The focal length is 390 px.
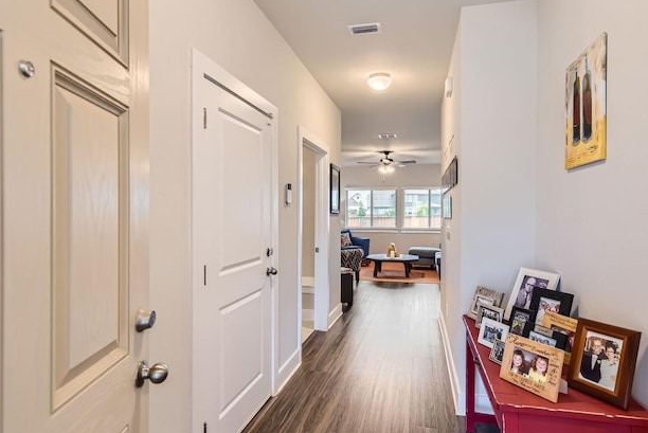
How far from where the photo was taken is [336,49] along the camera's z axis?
10.0 ft

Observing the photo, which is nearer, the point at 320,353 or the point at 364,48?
the point at 364,48

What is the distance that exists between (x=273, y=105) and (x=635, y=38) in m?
1.98

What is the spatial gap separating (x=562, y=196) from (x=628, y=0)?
87cm

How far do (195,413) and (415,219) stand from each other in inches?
353

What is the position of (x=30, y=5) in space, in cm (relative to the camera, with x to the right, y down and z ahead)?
(-44, -31, 58)

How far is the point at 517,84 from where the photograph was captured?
2302mm

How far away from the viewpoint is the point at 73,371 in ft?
2.32

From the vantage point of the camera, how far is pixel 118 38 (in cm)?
86

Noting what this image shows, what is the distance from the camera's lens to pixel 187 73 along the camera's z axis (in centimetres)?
172

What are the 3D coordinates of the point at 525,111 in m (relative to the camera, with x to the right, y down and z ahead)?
(1.19, -0.62, 2.30)

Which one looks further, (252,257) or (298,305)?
(298,305)

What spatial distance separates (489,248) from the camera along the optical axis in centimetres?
235

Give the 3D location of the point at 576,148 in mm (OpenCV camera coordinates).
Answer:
(1100, -296, 1693)

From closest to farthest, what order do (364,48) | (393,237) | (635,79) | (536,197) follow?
(635,79)
(536,197)
(364,48)
(393,237)

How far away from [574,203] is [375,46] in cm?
193

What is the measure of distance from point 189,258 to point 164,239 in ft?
0.64

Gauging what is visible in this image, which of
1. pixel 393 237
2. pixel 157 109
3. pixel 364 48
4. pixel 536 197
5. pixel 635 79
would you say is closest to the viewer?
pixel 635 79

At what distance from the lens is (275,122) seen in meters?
2.67

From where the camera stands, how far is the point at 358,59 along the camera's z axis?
328 centimetres

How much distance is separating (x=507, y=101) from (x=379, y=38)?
1084 mm

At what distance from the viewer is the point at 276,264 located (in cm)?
269

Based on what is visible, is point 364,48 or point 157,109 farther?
point 364,48
